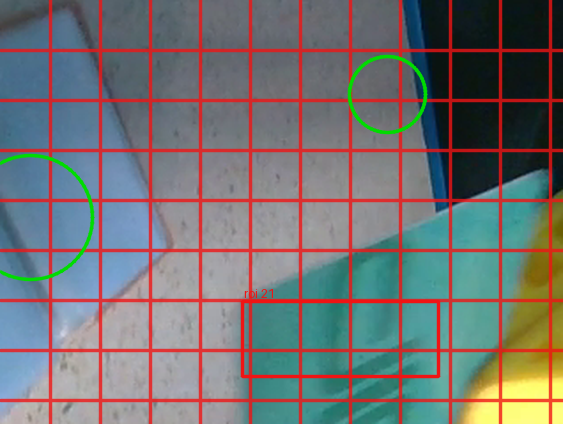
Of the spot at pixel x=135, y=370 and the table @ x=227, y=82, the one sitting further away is the table @ x=227, y=82.
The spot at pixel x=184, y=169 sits 0.314 metres from the camera.
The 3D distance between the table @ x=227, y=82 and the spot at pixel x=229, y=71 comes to 0.006 metres.
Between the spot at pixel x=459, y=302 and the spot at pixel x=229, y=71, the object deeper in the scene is the spot at pixel x=229, y=71.
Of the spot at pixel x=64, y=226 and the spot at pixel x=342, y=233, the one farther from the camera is the spot at pixel x=342, y=233.
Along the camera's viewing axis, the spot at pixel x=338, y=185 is 0.466 metres out.
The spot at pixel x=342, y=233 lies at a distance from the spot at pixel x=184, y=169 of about 0.174 metres.
